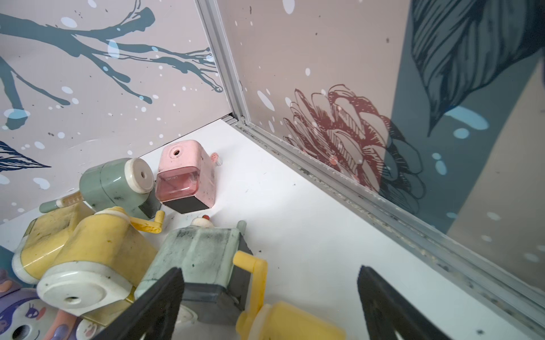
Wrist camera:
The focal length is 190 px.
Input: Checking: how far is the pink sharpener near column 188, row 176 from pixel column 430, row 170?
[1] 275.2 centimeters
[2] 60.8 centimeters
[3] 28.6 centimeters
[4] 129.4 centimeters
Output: 3
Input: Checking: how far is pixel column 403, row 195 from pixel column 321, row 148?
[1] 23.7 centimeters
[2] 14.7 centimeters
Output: 2
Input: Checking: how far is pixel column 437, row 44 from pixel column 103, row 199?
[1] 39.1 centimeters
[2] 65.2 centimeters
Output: 1
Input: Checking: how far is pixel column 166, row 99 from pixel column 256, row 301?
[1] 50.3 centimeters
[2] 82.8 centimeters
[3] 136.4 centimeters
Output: 1
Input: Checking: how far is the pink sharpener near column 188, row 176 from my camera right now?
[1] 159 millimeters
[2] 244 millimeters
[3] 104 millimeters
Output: 2
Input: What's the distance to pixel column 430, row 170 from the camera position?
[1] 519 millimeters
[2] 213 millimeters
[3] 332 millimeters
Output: 2
